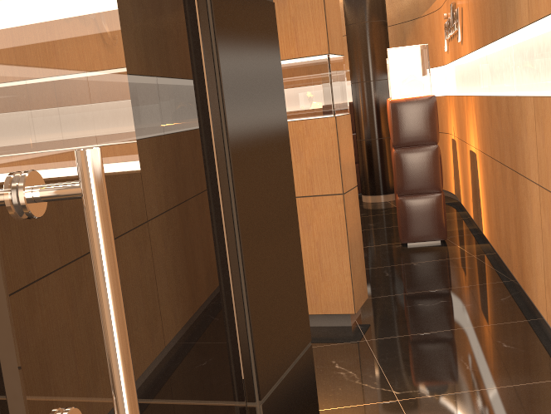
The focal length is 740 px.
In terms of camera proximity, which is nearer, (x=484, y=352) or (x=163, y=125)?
(x=163, y=125)

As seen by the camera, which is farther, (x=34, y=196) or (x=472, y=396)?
(x=472, y=396)

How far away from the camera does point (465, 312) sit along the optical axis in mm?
5099

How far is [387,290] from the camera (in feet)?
19.4

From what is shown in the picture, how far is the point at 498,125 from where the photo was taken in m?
5.65

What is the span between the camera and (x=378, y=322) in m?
5.12

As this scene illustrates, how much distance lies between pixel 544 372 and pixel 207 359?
10.2ft

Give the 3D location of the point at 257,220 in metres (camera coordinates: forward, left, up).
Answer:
(1.62, 0.04, -0.03)

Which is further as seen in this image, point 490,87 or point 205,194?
point 490,87

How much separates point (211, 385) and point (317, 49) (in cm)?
377

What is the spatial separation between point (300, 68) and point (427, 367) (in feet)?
6.82

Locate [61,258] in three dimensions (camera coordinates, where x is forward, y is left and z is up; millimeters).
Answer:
(771, 223, -54)

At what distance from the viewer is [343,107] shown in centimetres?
505

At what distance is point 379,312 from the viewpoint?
5.33 metres

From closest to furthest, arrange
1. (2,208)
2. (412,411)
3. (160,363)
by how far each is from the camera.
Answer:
(2,208) → (160,363) → (412,411)

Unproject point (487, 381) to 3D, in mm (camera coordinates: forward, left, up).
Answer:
(3873, -1123, -925)

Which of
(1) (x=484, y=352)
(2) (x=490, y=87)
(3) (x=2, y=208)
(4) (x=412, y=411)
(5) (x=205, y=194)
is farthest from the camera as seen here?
(2) (x=490, y=87)

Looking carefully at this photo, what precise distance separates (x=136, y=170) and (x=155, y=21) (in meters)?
0.29

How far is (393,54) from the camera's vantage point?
7.29 metres

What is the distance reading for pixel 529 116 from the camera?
4405 millimetres

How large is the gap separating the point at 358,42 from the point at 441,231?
4.14 meters

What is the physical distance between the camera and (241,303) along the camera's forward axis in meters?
1.54

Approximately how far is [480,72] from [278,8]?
2.41 m
